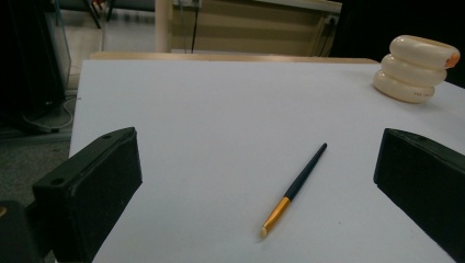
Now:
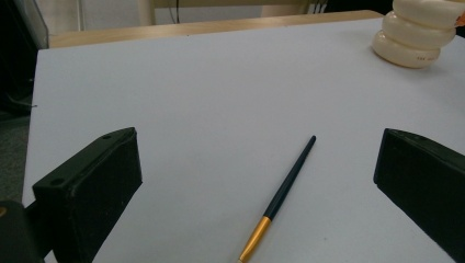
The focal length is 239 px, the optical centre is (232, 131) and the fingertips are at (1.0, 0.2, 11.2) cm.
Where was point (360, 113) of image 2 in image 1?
[365, 131]
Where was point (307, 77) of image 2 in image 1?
[316, 101]
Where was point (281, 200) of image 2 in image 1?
[299, 187]
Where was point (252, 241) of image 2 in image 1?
[275, 214]
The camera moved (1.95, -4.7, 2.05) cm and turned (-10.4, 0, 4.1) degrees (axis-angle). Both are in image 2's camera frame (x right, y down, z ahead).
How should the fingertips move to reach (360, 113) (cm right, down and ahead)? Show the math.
Same point in image 1: (365, 131)
Lens distortion: small
With the camera's turn undone = (365, 131) rotated by (10.4, 0, -4.1) degrees = (366, 77)
Disparity in y = 77 − 113 = -36 px
Pixels from centre = 77 − 131 = -54 px
Depth = (focal length × move down − pixels from centre × move ahead) ÷ disparity = (239 × (-4.7) − (-54) × 2.05) ÷ (-36) = (-1123.3 − (-110.7)) ÷ (-36) = -1012.6 ÷ (-36) = 28.1 cm
Right of the camera = (x − centre x) × depth ÷ focal length = (360 − 232) × 28.1 ÷ 239 = 15.0 cm
Down from the camera = (y − centre y) × depth ÷ focal length = (113 − 131) × 28.1 ÷ 239 = -2.1 cm
From the fingertips = (right, down, depth) − fingertips = (15.0, -2.1, 28.1) − (1.0, 0.2, 11.2) = (14.0, -2.3, 16.9) cm
Is that point where the fingertips would close? no
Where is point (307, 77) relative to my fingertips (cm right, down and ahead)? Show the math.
Same point in image 1: (316, 101)
Lens distortion: small
With the camera's turn undone = (316, 101) rotated by (10.4, 0, -4.1) degrees = (316, 49)
Disparity in y = 49 − 77 = -28 px
Pixels from centre = 49 − 131 = -82 px
Depth = (focal length × move down − pixels from centre × move ahead) ÷ disparity = (239 × (-4.7) − (-82) × 2.05) ÷ (-28) = (-1123.3 − (-168.1)) ÷ (-28) = -955.2 ÷ (-28) = 34.1 cm
Right of the camera = (x − centre x) × depth ÷ focal length = (307 − 232) × 34.1 ÷ 239 = 10.7 cm
Down from the camera = (y − centre y) × depth ÷ focal length = (77 − 131) × 34.1 ÷ 239 = -7.7 cm
From the fingertips = (right, down, depth) − fingertips = (10.7, -7.7, 34.1) − (1.0, 0.2, 11.2) = (9.7, -7.9, 22.9) cm
Is that point where the fingertips would close? no
